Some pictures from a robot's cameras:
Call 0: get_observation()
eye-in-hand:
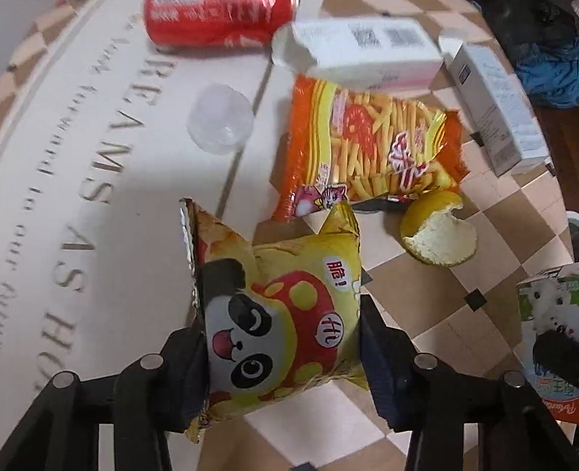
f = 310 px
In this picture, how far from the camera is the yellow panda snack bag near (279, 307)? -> 9.1 cm.
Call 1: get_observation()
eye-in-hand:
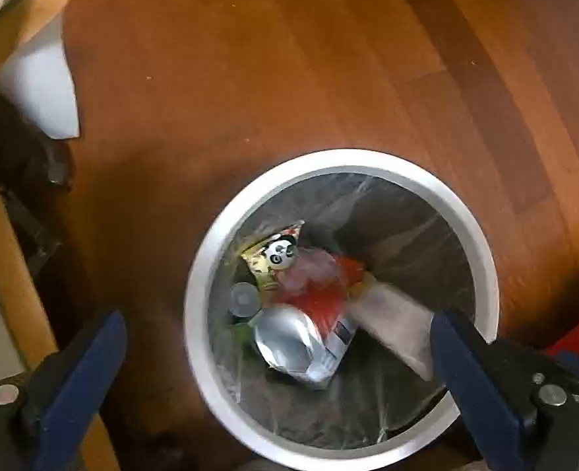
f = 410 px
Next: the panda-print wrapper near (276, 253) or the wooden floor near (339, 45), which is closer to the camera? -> The panda-print wrapper.
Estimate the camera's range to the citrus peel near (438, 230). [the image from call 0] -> 17.8 cm.
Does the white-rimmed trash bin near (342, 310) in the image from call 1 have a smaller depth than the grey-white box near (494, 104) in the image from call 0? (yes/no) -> No.
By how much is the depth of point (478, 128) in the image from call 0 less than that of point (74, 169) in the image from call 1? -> 32.5 cm.
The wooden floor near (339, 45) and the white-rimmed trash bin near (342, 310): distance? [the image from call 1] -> 43.3 cm.
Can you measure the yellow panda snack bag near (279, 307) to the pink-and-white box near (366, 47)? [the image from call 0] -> 18.4 cm.
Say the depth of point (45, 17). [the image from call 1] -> 28.0 cm.
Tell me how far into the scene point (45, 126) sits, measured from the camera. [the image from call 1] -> 42.9 cm.
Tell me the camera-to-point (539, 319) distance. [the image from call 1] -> 62.9 cm.
